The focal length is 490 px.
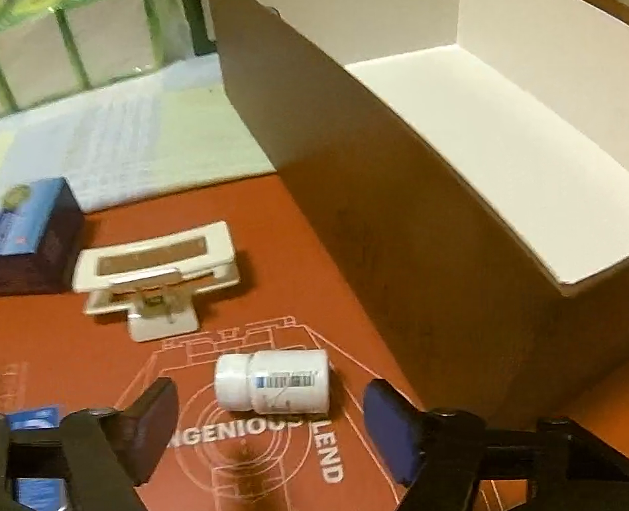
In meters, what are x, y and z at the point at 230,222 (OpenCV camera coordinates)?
(-0.051, -0.020, 0.301)

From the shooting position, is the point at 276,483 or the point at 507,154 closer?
the point at 276,483

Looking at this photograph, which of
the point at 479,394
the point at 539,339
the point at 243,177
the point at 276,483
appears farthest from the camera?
the point at 243,177

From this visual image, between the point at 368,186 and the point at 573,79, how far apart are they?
10.25 inches

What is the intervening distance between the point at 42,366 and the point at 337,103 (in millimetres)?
198

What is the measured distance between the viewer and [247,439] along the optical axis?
204 millimetres

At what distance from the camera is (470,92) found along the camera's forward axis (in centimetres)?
39.5

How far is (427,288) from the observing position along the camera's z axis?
0.563 feet

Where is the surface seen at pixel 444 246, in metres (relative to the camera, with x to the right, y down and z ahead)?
(0.040, -0.003, 0.150)

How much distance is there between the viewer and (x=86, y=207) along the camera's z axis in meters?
0.31

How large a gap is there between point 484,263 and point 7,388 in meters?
0.24

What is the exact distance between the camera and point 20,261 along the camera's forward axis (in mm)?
243

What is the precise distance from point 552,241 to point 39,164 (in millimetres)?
382

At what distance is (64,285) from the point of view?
26.8cm

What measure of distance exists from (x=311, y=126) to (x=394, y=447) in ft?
0.54

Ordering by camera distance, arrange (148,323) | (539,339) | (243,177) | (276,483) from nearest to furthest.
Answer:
1. (539,339)
2. (276,483)
3. (148,323)
4. (243,177)

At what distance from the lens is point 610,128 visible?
1.056 feet

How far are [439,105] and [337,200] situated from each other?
7.76 inches

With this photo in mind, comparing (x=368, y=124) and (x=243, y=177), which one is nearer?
(x=368, y=124)

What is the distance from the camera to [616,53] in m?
0.29

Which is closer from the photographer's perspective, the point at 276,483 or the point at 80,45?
the point at 276,483

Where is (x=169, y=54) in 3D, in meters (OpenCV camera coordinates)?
(-0.144, -0.206, 0.461)

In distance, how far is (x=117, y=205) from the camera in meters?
0.32
